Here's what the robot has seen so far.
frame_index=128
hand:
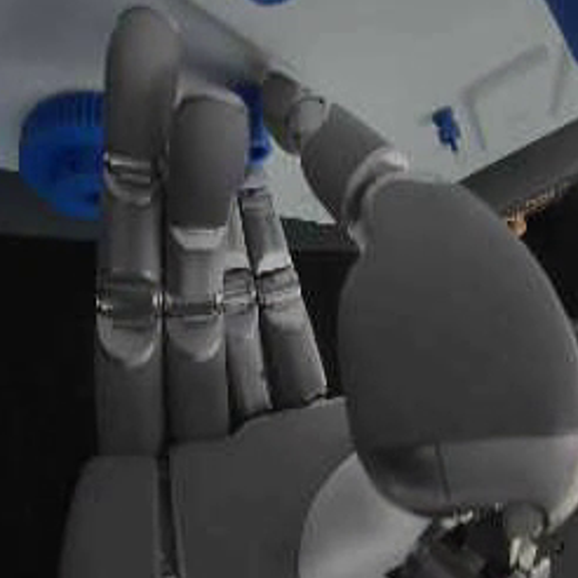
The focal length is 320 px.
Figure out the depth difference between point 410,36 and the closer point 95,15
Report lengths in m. 0.031 metres
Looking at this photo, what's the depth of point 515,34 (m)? 0.099 metres
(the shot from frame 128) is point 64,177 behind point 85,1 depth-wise yes
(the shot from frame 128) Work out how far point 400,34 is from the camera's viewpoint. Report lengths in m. 0.096 metres
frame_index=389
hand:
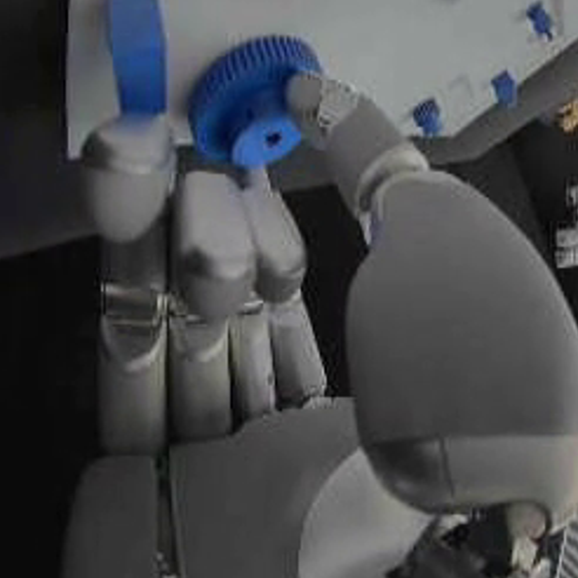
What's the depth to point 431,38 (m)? 0.136 metres
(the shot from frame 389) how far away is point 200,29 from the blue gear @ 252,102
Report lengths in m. 0.032 metres
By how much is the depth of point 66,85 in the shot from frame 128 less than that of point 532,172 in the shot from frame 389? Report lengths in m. 1.958 metres
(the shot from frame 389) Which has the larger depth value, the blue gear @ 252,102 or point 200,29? the blue gear @ 252,102
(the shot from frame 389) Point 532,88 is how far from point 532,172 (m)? 2.441 metres
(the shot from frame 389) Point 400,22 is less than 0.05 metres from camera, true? no
